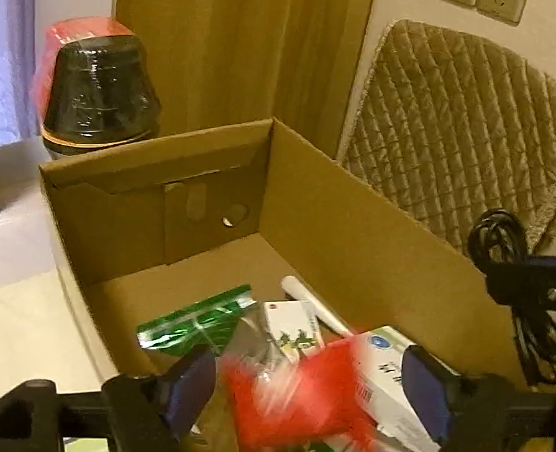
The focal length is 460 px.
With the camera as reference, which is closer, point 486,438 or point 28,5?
point 486,438

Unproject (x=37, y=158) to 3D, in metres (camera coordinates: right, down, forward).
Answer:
(-0.320, -0.090, 0.554)

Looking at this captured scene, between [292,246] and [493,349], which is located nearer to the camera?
[493,349]

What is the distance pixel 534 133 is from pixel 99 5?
676 millimetres

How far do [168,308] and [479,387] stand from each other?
13.16 inches

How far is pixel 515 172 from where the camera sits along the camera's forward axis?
24.76 inches

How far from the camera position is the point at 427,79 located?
727mm

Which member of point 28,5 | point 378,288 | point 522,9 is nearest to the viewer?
point 378,288

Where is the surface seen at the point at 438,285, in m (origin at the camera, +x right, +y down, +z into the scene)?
(0.110, 0.041, 0.306)

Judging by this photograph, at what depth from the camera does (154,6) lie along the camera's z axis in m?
0.600

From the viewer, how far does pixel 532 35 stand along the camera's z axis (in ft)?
1.997

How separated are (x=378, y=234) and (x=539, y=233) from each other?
405mm

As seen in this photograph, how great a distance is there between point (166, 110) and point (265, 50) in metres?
0.201

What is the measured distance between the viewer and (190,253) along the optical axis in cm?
44.3

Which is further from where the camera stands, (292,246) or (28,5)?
(28,5)

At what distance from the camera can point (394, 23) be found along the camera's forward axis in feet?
2.514

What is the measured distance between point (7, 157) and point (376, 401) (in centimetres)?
54.9

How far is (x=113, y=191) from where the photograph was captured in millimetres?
354

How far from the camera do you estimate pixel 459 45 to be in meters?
0.672

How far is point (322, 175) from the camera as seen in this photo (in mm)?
380

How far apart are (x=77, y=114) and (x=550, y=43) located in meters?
0.656

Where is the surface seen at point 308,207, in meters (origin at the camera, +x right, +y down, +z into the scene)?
(0.027, -0.016, 0.408)

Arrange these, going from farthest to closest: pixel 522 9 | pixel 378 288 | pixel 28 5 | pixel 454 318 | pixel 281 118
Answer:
pixel 28 5
pixel 281 118
pixel 522 9
pixel 378 288
pixel 454 318
